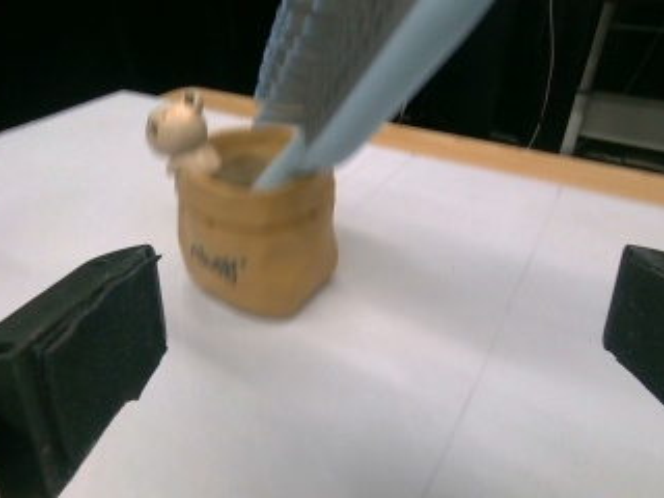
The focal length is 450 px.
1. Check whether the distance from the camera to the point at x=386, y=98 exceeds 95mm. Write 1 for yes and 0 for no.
1
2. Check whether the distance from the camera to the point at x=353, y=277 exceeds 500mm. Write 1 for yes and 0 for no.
0
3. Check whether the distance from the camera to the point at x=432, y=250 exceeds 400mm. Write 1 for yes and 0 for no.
0
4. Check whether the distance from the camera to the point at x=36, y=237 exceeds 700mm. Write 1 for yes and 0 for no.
0
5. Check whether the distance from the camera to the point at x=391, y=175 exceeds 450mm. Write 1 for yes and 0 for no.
0
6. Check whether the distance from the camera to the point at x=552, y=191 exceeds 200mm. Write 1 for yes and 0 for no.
1
